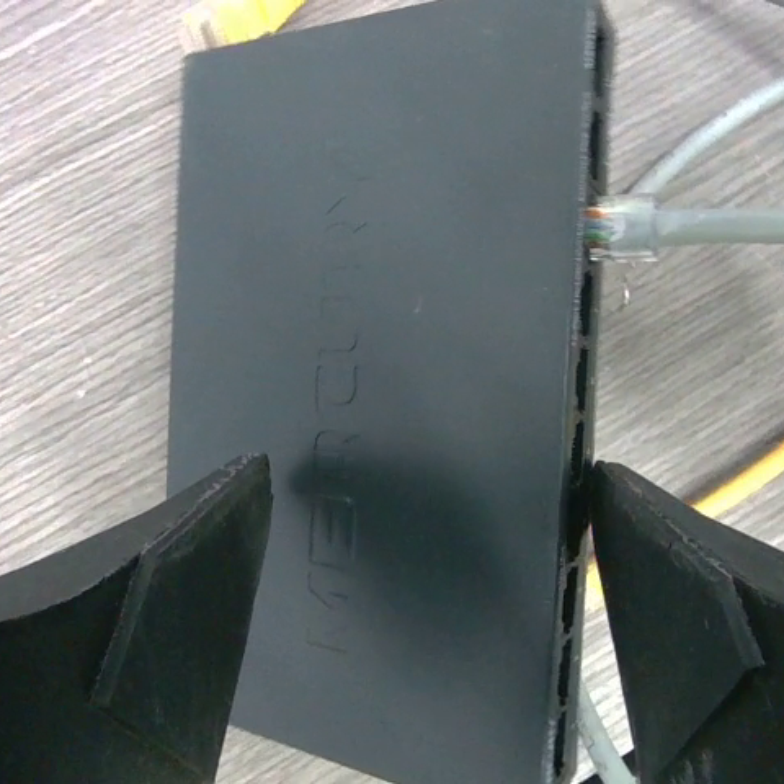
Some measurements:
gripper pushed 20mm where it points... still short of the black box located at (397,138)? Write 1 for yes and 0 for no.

1

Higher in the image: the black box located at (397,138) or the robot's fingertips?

The black box located at (397,138).

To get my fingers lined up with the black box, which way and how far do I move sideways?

Left 5mm.

